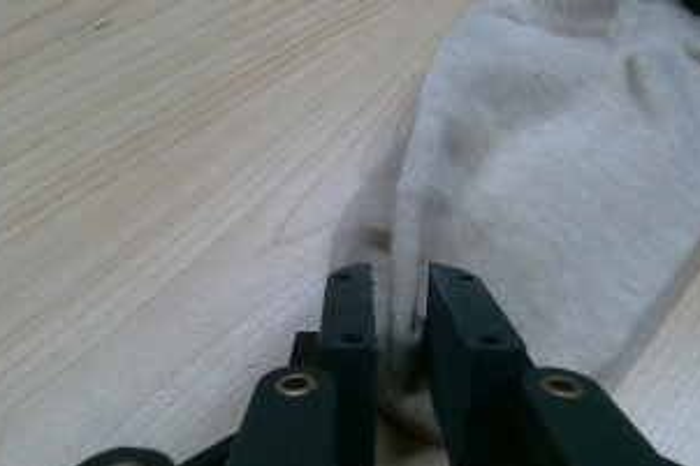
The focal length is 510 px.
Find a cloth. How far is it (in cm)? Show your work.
Position in the image: (559, 179)
Opposite edges: (413, 117), (688, 272)
Apparent span = √((688 − 413)² + (272 − 117)²) = 316 px
Physical span ≈ 7.6 cm
Depth = focal length × physical span / apparent span = 510 × 7.6 / 316 = 12.3 cm
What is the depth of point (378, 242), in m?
0.11
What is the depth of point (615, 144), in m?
0.13
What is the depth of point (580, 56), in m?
0.15
